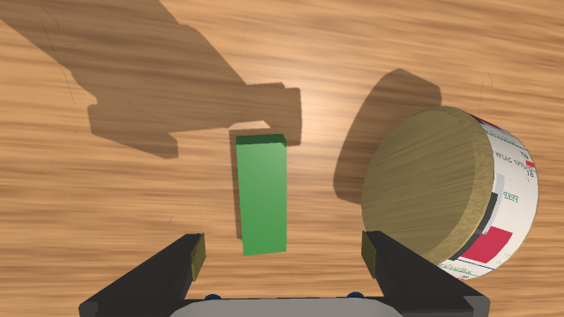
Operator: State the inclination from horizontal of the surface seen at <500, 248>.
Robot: About 4 deg
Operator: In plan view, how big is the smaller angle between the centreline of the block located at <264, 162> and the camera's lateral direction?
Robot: About 90 deg
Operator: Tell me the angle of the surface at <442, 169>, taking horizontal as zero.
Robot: About 90 deg
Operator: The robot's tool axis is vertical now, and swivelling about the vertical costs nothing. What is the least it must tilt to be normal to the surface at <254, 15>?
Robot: About 0 deg
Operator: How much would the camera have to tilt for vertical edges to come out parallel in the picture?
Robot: About 66 deg
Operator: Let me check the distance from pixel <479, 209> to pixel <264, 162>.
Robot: About 102 mm
